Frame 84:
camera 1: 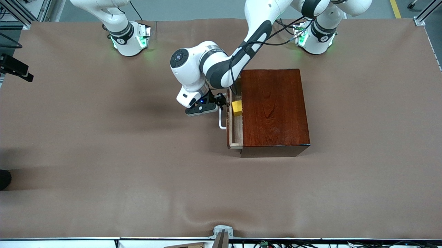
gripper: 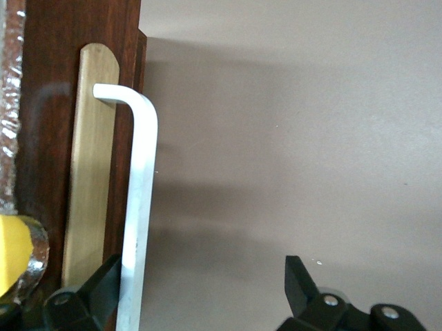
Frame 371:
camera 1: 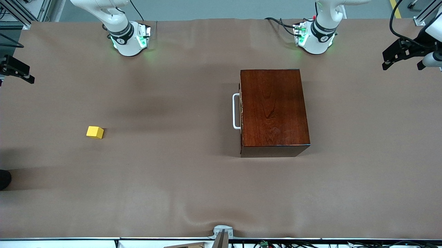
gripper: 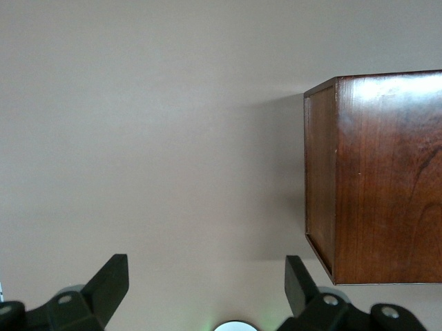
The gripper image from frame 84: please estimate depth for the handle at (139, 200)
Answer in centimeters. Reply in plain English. Somewhere near 13.3 centimetres.
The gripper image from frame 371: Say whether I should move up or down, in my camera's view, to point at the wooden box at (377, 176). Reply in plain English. Move the hand up.
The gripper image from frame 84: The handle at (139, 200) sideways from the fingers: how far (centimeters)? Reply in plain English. 3.1 centimetres to the left, more or less.
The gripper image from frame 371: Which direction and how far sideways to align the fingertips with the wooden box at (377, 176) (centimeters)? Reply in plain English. 25.2 centimetres to the right, more or less.
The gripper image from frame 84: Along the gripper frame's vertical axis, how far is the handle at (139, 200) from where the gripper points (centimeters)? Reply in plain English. Should be 4.9 centimetres up.
